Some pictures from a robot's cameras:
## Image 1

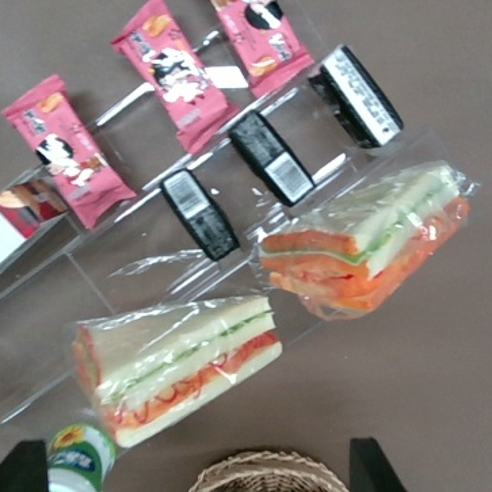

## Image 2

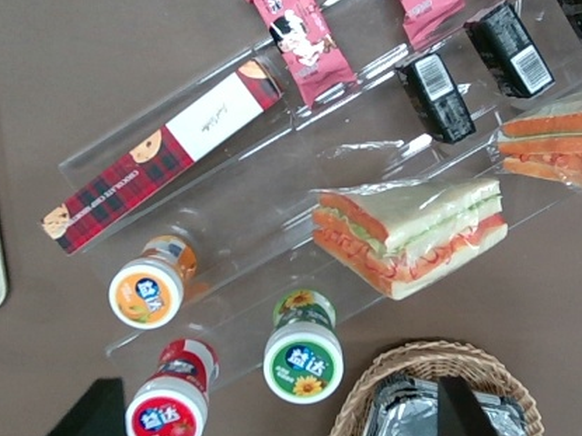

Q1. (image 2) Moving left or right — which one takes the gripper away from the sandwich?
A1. left

